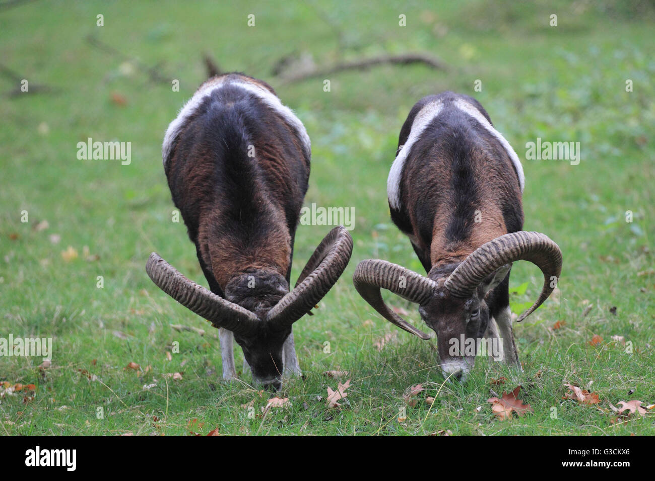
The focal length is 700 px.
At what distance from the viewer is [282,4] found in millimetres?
27984

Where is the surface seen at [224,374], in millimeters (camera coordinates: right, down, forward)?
(-1023, 1339, 7016)

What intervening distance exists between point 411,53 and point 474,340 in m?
14.3

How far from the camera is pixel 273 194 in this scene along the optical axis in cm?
682

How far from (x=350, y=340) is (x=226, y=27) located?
21186 mm

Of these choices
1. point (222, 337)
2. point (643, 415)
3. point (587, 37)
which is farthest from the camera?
point (587, 37)

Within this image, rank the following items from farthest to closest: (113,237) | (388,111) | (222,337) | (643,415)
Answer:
(388,111), (113,237), (222,337), (643,415)

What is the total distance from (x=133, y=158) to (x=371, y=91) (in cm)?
602

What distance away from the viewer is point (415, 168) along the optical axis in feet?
23.0

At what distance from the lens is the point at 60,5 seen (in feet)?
105

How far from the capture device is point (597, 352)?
6.55 m

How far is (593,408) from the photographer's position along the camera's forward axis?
18.5 feet

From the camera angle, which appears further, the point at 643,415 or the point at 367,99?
the point at 367,99

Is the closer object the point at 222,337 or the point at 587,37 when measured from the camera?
the point at 222,337

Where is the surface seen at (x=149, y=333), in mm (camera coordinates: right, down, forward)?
(-2073, 1082, 8188)

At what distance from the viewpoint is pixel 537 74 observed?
17.5m

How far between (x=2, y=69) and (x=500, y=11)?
15.1 meters

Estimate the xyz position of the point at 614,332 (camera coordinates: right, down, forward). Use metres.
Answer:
(2.91, 0.94, 7.14)

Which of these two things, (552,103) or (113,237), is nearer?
(113,237)

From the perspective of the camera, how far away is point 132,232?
11531 millimetres

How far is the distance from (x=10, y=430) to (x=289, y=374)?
2.43 meters

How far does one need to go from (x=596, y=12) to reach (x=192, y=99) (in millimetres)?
18723

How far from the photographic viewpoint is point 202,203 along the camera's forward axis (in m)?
6.80
